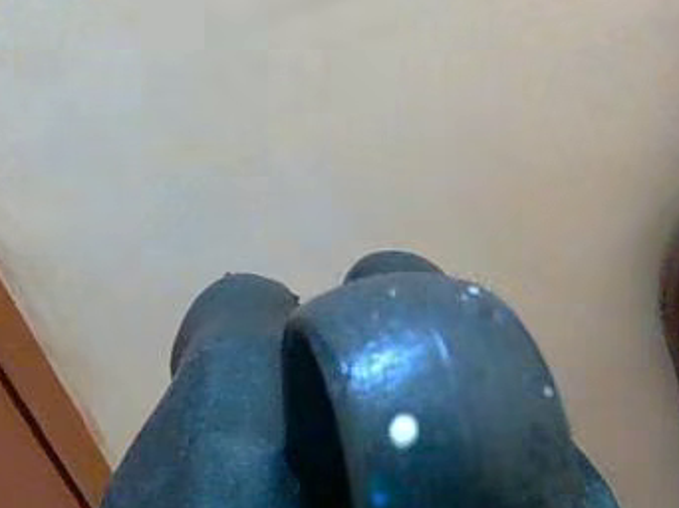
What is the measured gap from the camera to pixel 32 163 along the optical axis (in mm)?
471

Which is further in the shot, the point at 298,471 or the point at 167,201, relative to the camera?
the point at 167,201

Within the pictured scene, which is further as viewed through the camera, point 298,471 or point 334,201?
point 334,201

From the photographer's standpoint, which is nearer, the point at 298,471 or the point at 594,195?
the point at 298,471

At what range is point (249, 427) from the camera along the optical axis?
0.061 meters

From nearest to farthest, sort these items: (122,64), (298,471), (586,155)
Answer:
1. (298,471)
2. (122,64)
3. (586,155)

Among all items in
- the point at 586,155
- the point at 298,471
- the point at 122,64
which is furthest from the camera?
the point at 586,155

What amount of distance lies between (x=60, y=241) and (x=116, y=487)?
1.527 feet

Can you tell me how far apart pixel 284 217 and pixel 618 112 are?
214 mm

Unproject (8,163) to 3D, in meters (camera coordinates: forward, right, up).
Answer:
(0.469, -0.198, 0.055)

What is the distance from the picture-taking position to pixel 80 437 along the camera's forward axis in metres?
0.577

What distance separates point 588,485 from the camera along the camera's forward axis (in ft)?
0.241

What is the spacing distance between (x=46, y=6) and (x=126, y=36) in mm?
45

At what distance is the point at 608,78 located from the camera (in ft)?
1.633

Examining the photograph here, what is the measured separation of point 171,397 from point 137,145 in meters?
0.427

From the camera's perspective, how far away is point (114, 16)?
17.12 inches

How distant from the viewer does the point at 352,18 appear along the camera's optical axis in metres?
0.457

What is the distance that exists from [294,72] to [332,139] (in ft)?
0.156

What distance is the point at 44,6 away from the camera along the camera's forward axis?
0.426 meters

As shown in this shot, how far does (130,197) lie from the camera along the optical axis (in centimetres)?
48.9

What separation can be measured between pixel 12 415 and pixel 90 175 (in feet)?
0.659

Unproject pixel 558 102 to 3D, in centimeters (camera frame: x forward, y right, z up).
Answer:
(50.0, 13.2, 9.2)

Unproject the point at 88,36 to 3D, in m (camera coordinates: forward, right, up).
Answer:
(0.437, -0.139, 0.121)
